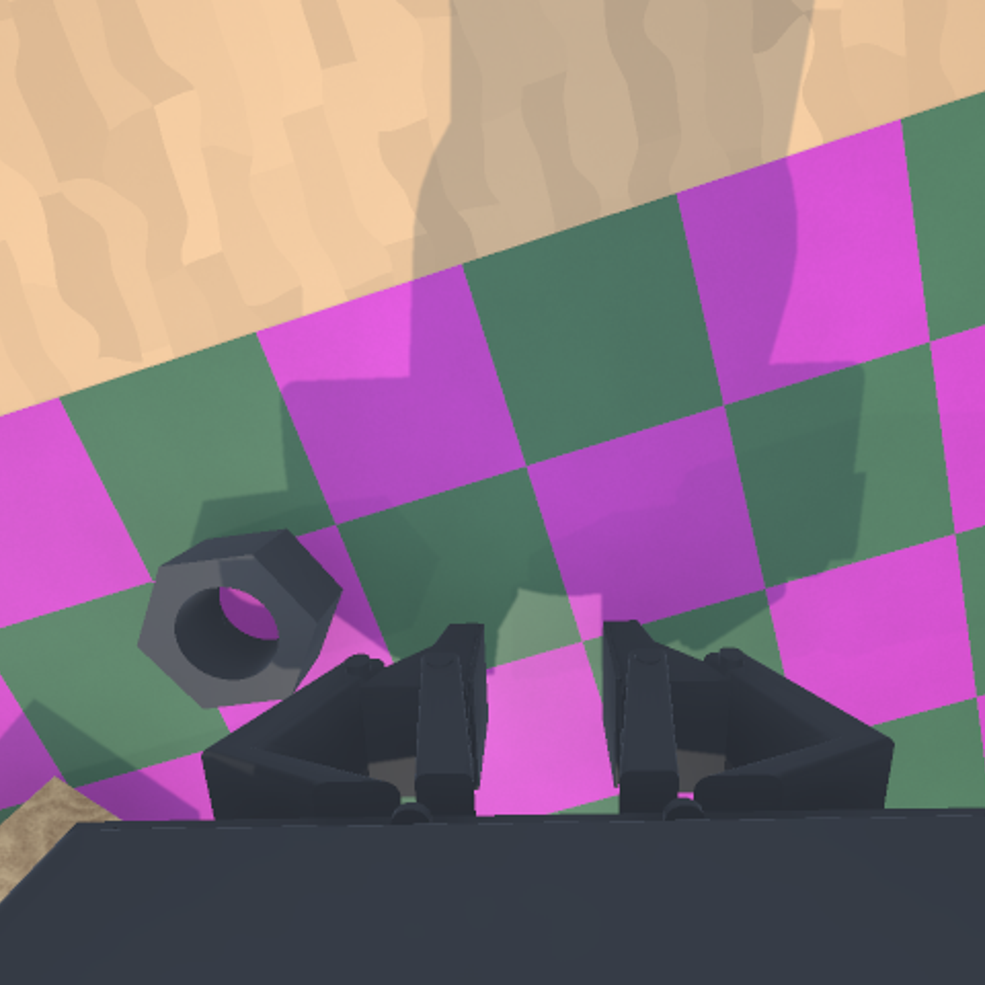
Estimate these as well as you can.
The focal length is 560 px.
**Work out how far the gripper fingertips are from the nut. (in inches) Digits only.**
2.9

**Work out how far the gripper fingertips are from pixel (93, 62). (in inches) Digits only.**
5.8

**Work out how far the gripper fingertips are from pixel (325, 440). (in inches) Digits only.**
2.7

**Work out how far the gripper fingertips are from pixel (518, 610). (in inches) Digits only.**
0.6

